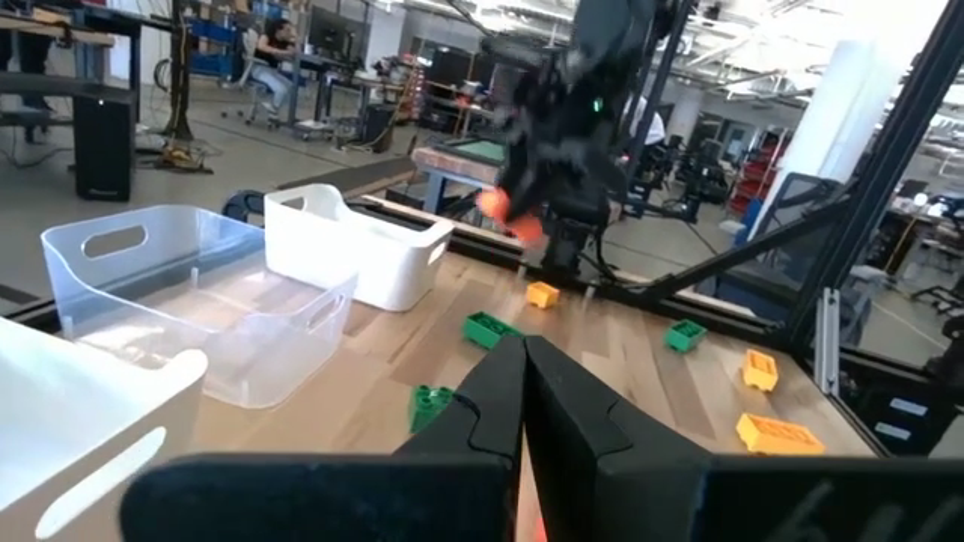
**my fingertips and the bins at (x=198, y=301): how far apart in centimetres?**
43.5

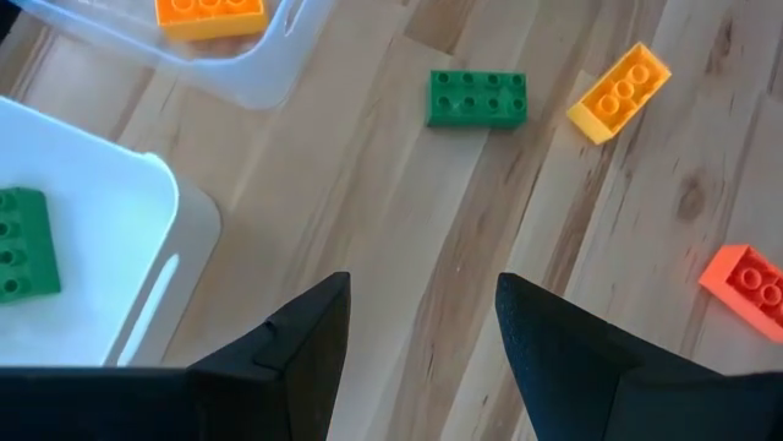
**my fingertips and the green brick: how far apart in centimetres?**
25.2

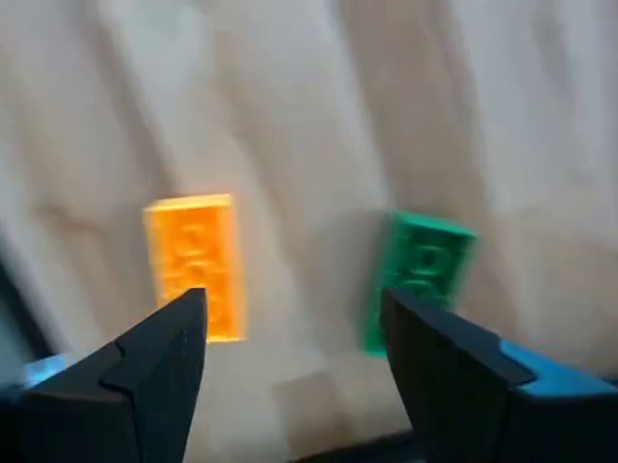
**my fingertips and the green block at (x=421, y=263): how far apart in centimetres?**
9.4

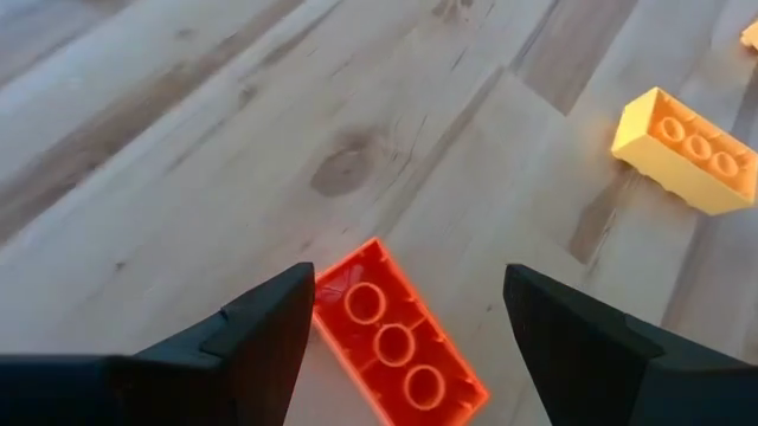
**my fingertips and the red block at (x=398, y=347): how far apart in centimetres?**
2.6

